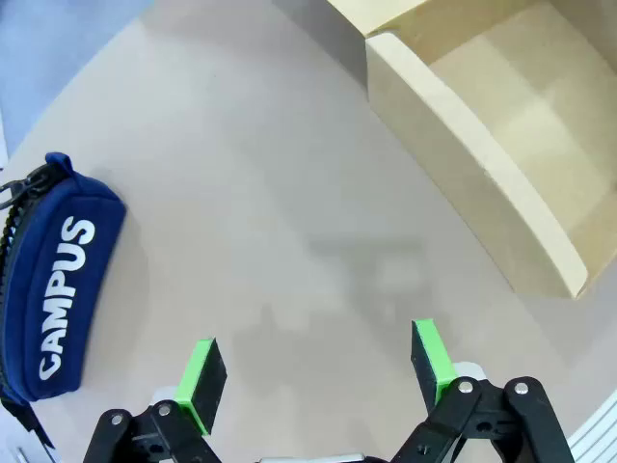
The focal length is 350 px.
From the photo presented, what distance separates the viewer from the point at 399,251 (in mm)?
244

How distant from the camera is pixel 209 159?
0.900 feet

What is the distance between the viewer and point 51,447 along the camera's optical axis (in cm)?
27.4

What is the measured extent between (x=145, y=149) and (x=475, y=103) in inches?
11.31

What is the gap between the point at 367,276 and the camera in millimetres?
246

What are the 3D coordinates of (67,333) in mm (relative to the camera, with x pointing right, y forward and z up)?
(-214, 249, -85)

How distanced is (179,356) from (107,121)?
0.24 m

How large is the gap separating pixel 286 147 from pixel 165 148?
11.1cm

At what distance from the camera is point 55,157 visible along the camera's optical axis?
0.22 m

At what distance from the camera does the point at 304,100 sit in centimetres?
26.8

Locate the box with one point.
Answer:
(472,183)

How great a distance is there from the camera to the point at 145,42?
30.5cm

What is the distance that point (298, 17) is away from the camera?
27.8 cm

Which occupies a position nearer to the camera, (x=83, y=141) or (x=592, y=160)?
(x=592, y=160)

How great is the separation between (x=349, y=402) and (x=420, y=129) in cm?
19.5

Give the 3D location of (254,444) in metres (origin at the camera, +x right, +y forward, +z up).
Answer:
(-0.043, 0.244, -0.165)

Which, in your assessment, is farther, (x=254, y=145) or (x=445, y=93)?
(x=254, y=145)

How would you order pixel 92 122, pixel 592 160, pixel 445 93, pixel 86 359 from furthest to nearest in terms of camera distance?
pixel 92 122 > pixel 86 359 > pixel 592 160 > pixel 445 93
